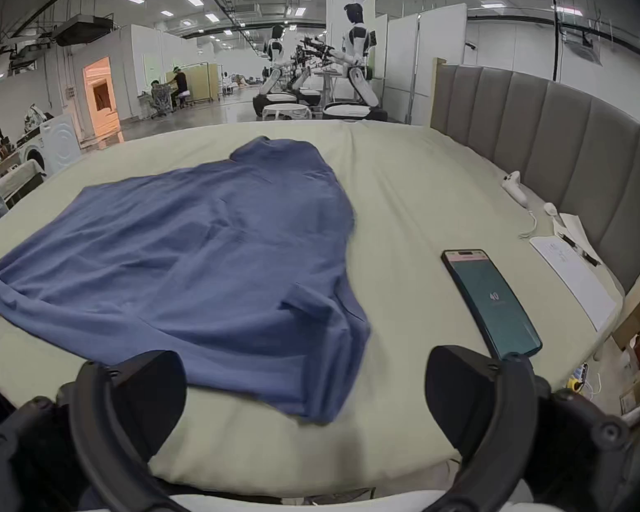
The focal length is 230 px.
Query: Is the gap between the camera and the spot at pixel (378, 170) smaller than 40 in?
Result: yes
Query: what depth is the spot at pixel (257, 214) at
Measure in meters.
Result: Maybe 0.318 m.
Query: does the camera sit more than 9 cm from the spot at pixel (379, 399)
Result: yes
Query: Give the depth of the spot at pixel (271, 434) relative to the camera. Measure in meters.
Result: Close to 0.135 m.
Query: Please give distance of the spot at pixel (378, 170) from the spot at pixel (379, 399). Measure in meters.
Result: I'd say 0.448 m.
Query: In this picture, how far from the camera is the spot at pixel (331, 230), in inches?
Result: 11.7 in.
